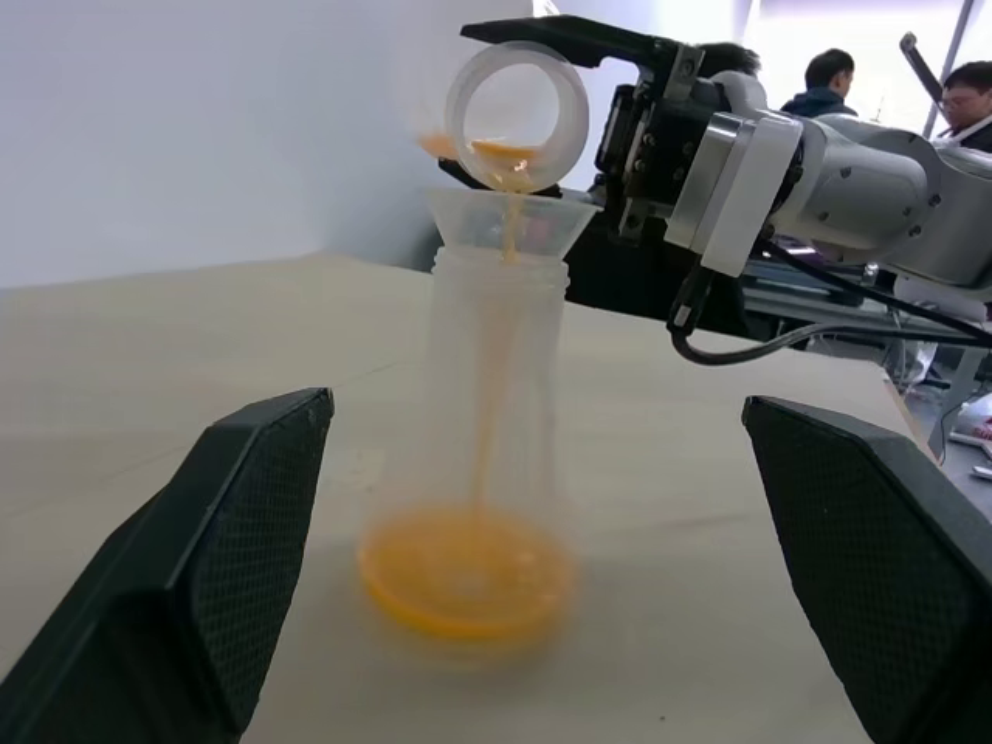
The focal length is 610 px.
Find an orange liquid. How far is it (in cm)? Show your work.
Pixel: (442, 589)
Edges: (361, 571), (572, 571)
Span in pixels = 572 − 361 = 211 px
Actual span ≈ 9.0 cm
Distance = focal length × actual span / span in pixels = 610 × 9.0 / 211 = 26.0 cm
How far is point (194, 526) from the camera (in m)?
0.061
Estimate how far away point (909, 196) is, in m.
0.245
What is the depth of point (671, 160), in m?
0.224
